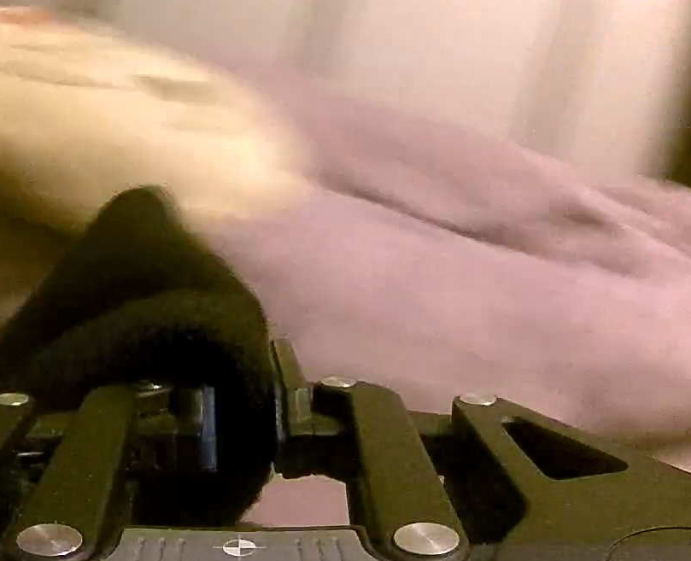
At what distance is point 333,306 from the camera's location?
45.5 cm

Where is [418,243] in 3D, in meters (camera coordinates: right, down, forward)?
(0.066, -0.032, 0.572)

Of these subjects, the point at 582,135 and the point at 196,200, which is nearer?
the point at 196,200

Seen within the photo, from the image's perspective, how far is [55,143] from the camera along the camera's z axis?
0.347 metres

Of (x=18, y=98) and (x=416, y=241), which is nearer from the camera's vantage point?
(x=18, y=98)

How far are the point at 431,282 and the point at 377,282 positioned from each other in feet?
0.188

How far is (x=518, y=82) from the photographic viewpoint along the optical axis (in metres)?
2.010

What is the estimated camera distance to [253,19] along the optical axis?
1.902 m

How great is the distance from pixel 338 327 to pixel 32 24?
315 millimetres

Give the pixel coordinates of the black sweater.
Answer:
(150, 312)

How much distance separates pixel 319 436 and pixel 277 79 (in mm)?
753

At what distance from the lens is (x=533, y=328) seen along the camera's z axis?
20.66 inches

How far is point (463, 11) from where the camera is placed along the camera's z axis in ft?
6.267

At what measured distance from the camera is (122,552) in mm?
61

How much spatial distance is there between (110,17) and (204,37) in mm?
332

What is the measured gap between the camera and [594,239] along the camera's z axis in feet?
2.785

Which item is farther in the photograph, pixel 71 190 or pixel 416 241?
pixel 416 241

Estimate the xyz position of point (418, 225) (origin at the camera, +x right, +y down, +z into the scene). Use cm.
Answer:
(7.2, -5.2, 62.0)
